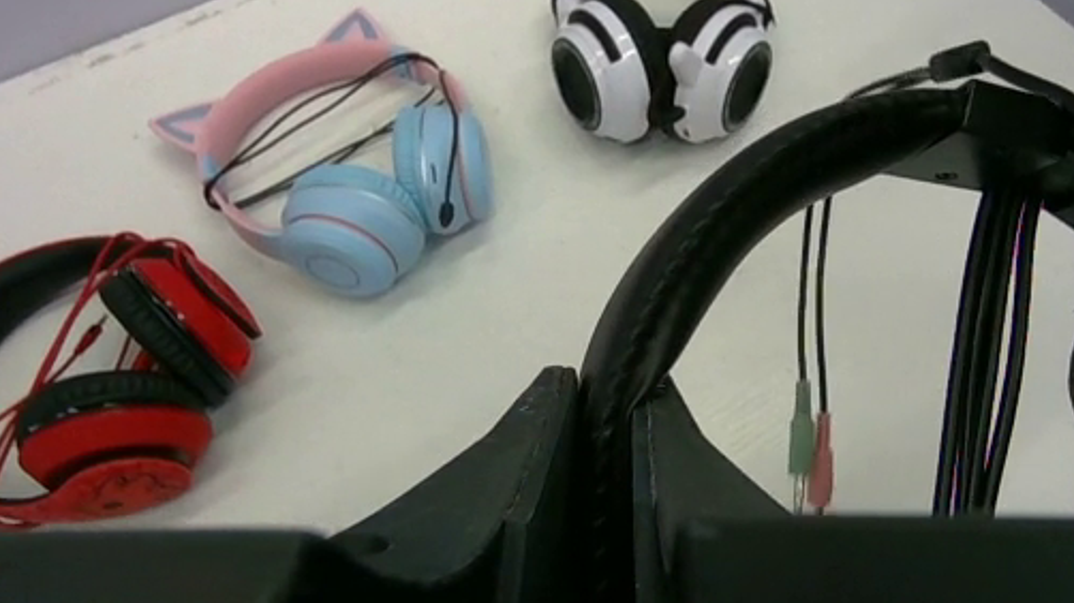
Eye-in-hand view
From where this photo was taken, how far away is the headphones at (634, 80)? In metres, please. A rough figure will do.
The camera is 0.53 metres from the headphones at (634, 80).

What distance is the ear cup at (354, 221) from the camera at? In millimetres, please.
473 millimetres from the camera.

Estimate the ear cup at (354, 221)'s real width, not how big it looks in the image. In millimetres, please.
Something like 80 millimetres.

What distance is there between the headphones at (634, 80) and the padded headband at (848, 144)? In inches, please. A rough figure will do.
About 16 inches.

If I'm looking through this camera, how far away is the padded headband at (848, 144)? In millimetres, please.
I'd estimate 133 millimetres.

